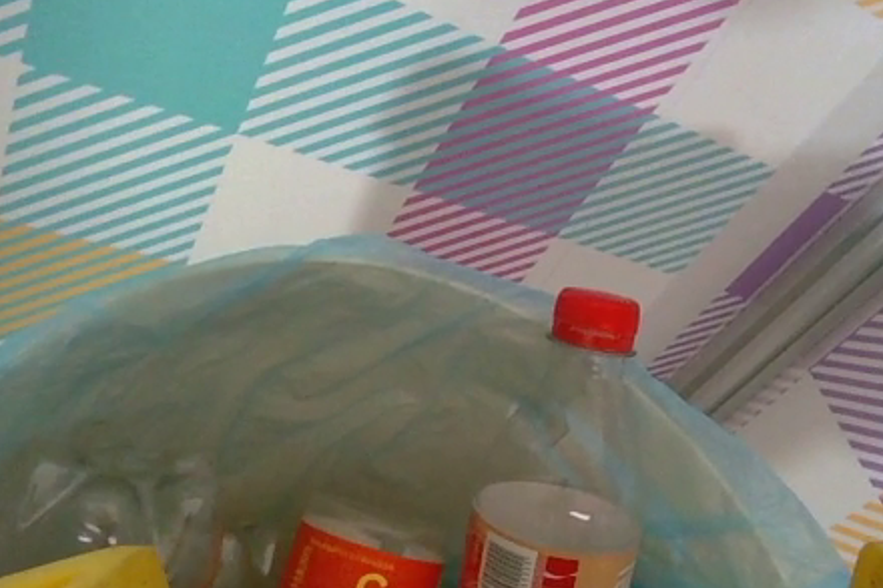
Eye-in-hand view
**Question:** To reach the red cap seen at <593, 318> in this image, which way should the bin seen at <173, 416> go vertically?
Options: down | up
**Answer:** up

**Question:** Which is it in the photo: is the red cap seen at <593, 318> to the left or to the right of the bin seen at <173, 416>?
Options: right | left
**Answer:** right

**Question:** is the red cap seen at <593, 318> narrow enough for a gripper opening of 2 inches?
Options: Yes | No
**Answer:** Yes

